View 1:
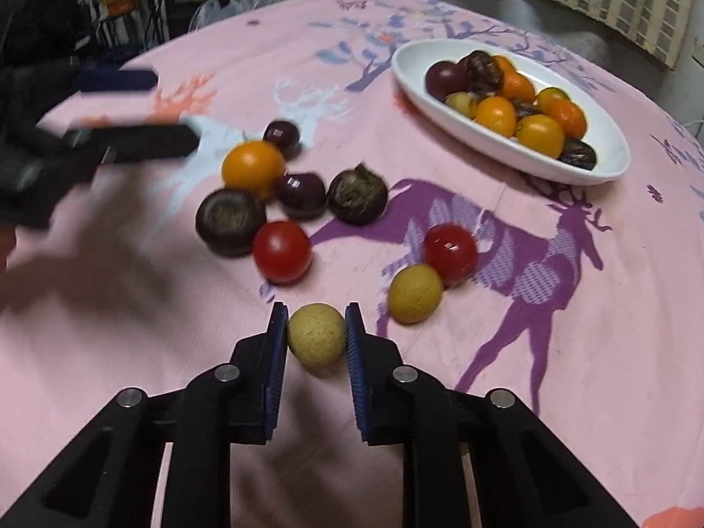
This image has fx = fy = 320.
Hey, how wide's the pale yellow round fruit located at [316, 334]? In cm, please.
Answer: 2.2
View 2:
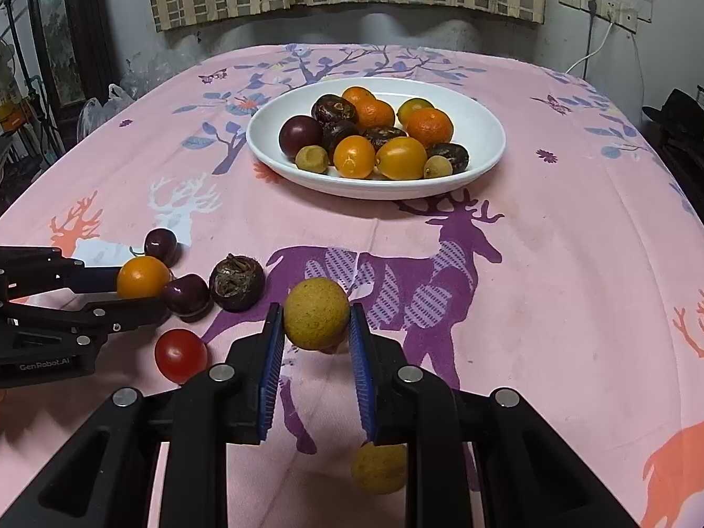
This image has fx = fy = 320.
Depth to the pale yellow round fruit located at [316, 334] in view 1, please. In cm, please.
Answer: 10.4
